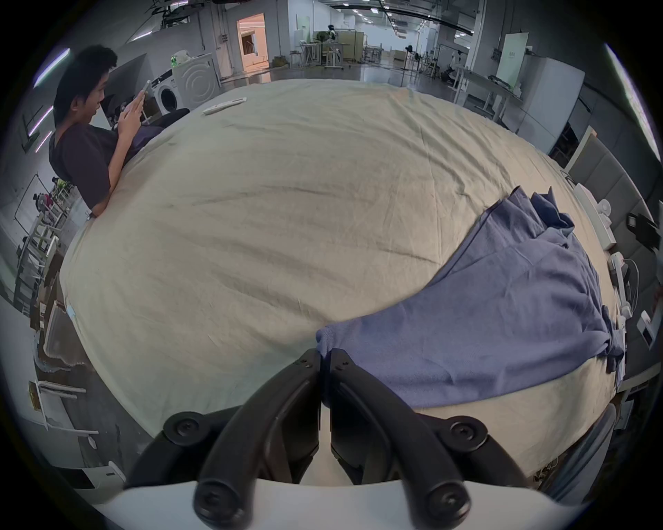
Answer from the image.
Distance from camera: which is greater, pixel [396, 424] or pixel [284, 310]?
pixel [284, 310]

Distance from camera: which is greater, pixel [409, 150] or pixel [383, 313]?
pixel [409, 150]

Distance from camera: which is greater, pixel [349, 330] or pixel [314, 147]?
pixel [314, 147]

